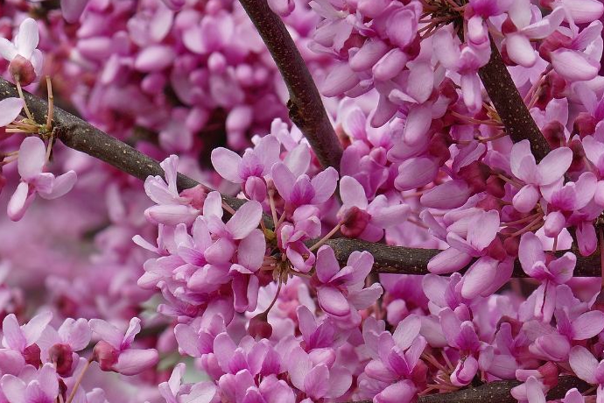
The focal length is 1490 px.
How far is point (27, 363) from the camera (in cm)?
25.7
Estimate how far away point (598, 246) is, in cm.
25.4
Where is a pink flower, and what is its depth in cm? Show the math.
Location: (36, 178)
Edges: (20, 219), (41, 138)
Size in the image = √((41 - 20)² + (219 - 138)²) = 84 px
Real size ≈ 1.4 cm
Distance = focal length · real size / size in the image = 1490 · 1.4 / 84 = 24.8 cm
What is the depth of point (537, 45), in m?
0.24
